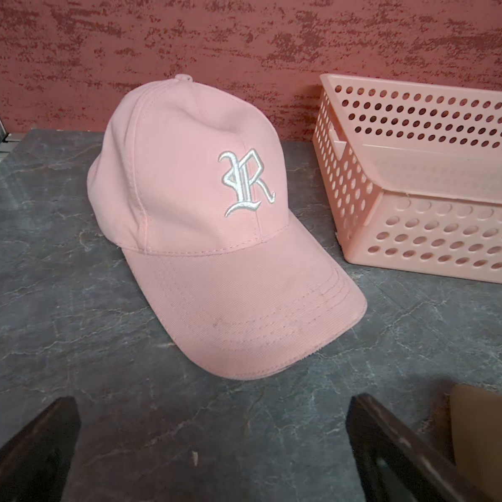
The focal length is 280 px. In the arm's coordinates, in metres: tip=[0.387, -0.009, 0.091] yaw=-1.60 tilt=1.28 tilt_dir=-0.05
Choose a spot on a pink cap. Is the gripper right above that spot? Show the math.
Pink cap: pixel (253, 298)
Going straight down, the gripper lands at: (203, 467)
Gap right in the picture ≈ 0.030 m
Gap up in the picture ≈ 0.080 m
Picture right, in the arm's axes = (cos(yaw), sin(yaw)) = (cos(-1.60), sin(-1.60)) = (-0.029, -1.000)
Picture up, in the arm's axes = (-sin(yaw), cos(yaw)) = (1.000, -0.029)
Move = gap right × picture right + gap up × picture up = 0.030 × (-0.029, -1.000) + 0.080 × (1.000, -0.029) = (0.079, -0.032) m
Goal = tip + move = (0.387, -0.009) + (0.079, -0.032) = (0.466, -0.041) m
Length of the move = √(0.079² + (-0.032)²) = 0.085 m
Lined up (within 0.02 m)? 0.085 ≥ 0.02, so no
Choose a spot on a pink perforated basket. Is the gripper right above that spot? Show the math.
Pink perforated basket: pixel (471, 182)
Going straight down, the gripper lands at: (203, 467)
Gap right in the picture ≈ 0.333 m
Gap up in the picture ≈ 0.279 m
Picture right, in the arm's axes = (cos(yaw), sin(yaw)) = (cos(-1.60), sin(-1.60)) = (-0.029, -1.000)
Picture up, in the arm's axes = (-sin(yaw), cos(yaw)) = (1.000, -0.029)
Move = gap right × picture right + gap up × picture up = 0.333 × (-0.029, -1.000) + 0.279 × (1.000, -0.029) = (0.269, -0.341) m
Goal = tip + move = (0.387, -0.009) + (0.269, -0.341) = (0.656, -0.350) m
Length of the move = √(0.269² + (-0.341)²) = 0.434 m
Lined up (within 0.02 m)? 0.434 ≥ 0.02, so no
